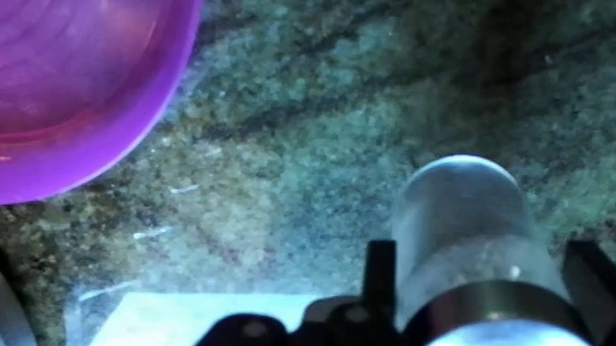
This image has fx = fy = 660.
Taking depth into account, the spot at <380, 329> and the spot at <145, 39> are 143 mm apart.
The camera depth at the spot at <145, 39> is 223 mm.
The camera depth at the spot at <598, 259> is 147 mm.
